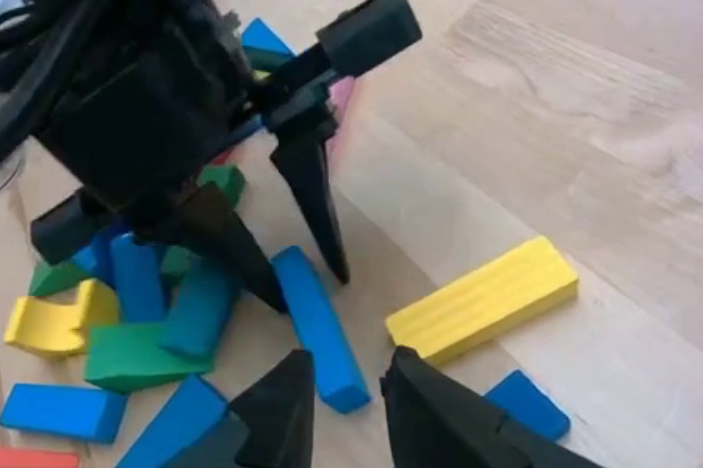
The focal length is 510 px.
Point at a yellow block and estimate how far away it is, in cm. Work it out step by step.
Position in the image: (525, 282)
Edges: (467, 274), (499, 333)
Apparent size = √((499 - 467)² + (333 - 274)²) = 67 px
Actual size ≈ 2.6 cm
Distance = focal length × actual size / apparent size = 510 × 2.6 / 67 = 19.8 cm
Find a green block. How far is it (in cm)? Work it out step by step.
Position in the image: (132, 365)
Edges: (146, 324), (149, 385)
Apparent size = √((149 - 146)² + (385 - 324)²) = 61 px
Actual size ≈ 3.1 cm
Distance = focal length × actual size / apparent size = 510 × 3.1 / 61 = 25.9 cm
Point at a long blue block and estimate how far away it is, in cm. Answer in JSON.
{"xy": [190, 415], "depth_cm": 22.9}
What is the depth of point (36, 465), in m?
0.251
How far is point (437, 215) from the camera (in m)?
0.240
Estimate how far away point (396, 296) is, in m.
0.229
